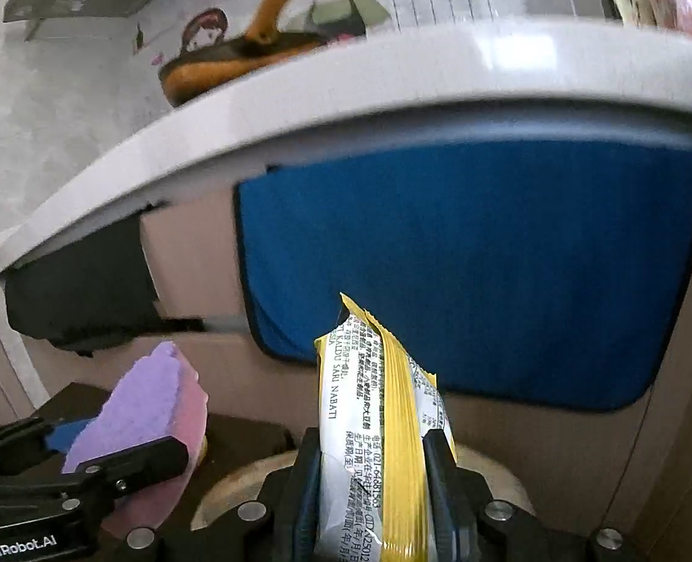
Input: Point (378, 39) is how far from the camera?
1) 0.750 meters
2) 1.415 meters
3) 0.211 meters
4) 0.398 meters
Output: 3
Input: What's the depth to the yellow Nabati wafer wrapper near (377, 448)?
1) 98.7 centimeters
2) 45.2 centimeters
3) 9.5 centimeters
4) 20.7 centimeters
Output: 3
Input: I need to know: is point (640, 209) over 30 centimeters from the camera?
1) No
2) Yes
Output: 1
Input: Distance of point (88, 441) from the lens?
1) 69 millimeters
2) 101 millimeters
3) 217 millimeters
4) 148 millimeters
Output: 4
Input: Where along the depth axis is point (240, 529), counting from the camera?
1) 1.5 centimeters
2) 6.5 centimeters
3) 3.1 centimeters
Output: 2
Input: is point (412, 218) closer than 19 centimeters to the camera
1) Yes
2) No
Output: 2
